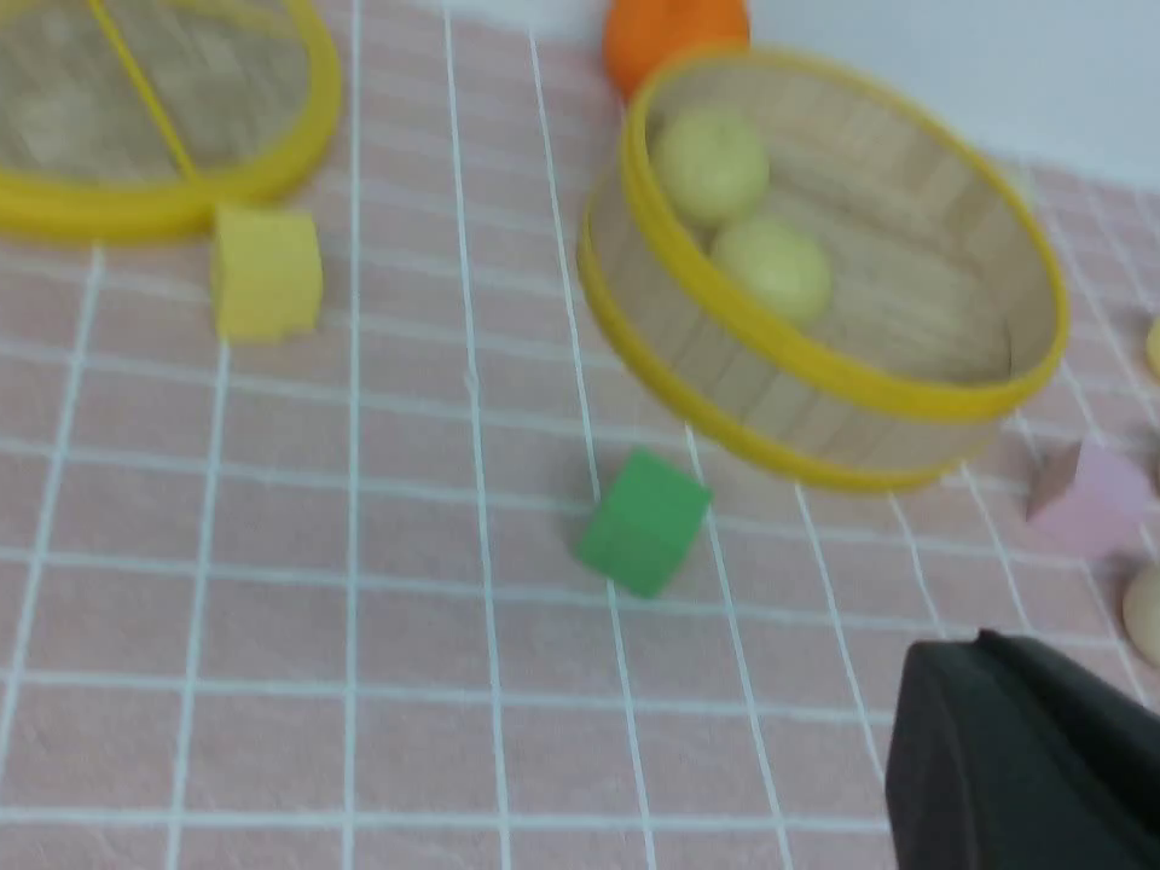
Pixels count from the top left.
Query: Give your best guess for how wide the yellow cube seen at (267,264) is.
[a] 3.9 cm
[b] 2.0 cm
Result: [a] 3.9 cm
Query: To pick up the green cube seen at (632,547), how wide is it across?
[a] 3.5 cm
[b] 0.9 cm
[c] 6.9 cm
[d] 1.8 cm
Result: [a] 3.5 cm
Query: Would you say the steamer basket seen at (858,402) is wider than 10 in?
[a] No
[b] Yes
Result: [a] No
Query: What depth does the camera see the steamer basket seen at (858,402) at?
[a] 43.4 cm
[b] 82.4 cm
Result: [a] 43.4 cm
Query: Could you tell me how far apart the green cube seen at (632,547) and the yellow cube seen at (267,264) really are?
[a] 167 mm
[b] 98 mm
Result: [a] 167 mm
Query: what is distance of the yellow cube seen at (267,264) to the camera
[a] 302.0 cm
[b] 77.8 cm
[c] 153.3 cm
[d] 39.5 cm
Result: [d] 39.5 cm
